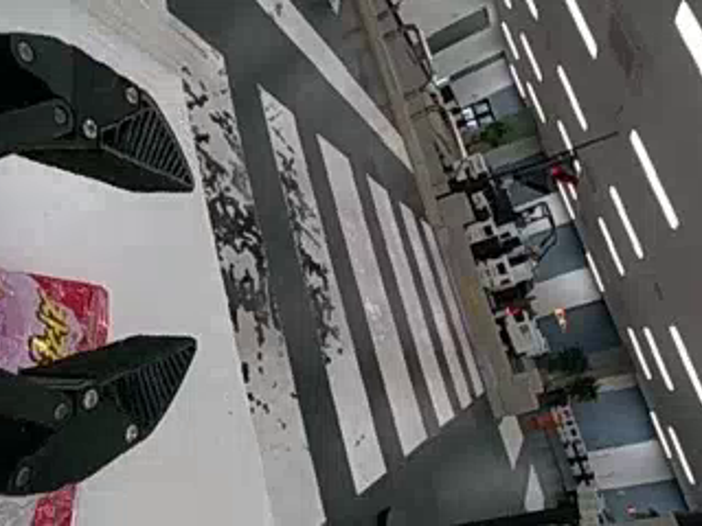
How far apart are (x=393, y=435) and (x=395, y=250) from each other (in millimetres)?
1881

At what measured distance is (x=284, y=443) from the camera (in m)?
1.827

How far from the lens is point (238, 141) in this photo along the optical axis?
2.309 metres

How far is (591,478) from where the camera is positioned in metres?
12.360

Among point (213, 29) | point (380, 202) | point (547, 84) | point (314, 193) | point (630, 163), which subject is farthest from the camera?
point (547, 84)

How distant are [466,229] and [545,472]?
4.742 meters

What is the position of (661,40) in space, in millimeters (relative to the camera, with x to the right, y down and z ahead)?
(2729, -1963, 4152)

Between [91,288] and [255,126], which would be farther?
[255,126]

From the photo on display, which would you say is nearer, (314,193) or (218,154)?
(218,154)

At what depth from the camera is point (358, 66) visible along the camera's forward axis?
222.64 inches

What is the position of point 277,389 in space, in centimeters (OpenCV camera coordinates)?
(-29.5, 50.6, 191.1)

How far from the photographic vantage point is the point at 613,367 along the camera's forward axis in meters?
12.349

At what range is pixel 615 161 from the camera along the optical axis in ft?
23.144

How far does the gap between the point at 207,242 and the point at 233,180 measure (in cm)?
168.9

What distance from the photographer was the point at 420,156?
673.2cm

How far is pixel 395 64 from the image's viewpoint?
296.91 inches

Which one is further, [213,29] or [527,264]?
[527,264]

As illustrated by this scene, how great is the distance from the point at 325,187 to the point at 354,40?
138.41 inches

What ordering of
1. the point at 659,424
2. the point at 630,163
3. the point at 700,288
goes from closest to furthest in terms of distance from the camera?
the point at 700,288 < the point at 630,163 < the point at 659,424

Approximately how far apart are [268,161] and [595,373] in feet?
41.363

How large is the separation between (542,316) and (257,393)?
41.811 feet

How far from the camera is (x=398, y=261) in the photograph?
427.1cm

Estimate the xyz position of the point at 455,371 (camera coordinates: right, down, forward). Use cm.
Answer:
(106.2, 110.8, 487.0)
